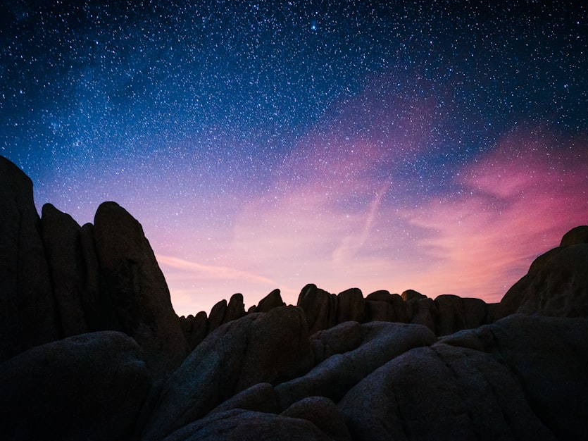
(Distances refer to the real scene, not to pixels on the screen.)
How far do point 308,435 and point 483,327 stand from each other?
7616 mm

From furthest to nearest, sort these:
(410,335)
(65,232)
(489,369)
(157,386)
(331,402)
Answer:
(65,232) > (410,335) > (157,386) > (489,369) > (331,402)

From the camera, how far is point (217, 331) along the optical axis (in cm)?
1173

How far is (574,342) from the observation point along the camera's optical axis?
28.0ft

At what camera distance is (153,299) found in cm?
1422

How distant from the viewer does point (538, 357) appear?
8196mm

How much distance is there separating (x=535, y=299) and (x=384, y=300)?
22932 millimetres

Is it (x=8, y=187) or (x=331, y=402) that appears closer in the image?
(x=331, y=402)

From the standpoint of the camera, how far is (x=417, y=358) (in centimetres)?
814

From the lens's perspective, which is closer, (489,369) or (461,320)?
(489,369)

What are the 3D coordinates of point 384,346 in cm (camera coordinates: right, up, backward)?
(316, -440, -1049)

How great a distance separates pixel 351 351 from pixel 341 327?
100 inches

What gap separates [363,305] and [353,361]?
26446mm

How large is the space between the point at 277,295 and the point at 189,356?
27015 millimetres

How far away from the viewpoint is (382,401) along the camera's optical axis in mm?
6989

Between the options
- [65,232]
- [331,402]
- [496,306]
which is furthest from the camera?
[496,306]

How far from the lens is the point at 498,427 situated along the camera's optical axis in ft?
21.3

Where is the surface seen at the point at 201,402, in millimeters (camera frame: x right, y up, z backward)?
(-2573, -5071, -8562)

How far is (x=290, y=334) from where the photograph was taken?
11.1m

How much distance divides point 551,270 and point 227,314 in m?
34.1

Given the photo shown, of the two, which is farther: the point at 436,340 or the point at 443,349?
the point at 436,340

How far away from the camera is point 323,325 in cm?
3330

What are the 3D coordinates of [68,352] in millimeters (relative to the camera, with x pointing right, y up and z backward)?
(-5448, -3208, -7619)
